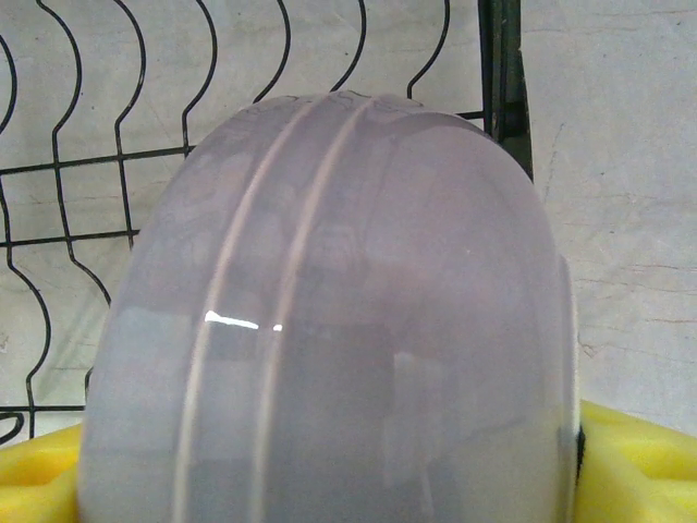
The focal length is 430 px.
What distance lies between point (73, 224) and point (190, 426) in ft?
0.772

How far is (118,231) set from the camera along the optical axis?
242 millimetres

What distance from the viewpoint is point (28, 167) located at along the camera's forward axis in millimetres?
245

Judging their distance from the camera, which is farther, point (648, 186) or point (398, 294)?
point (648, 186)

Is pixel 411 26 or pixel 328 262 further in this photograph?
pixel 411 26

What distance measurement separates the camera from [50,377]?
25.7cm

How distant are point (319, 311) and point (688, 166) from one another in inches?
8.76

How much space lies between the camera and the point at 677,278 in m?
0.205

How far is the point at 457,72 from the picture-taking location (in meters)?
0.209

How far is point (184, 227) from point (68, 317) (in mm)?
232

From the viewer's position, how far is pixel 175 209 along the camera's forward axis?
0.071 m

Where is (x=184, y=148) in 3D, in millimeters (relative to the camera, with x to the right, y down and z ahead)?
(-86, -62, 231)

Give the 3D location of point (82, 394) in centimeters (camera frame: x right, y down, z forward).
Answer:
(-15.8, 8.0, 25.6)

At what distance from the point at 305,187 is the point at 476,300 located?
33 mm

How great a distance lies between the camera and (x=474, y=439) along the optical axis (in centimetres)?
6.2

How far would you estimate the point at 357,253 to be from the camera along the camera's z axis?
64 millimetres

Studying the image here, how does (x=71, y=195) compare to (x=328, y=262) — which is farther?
(x=71, y=195)

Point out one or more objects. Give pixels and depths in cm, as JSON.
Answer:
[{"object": "lavender bowl", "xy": [349, 327], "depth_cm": 6.0}]
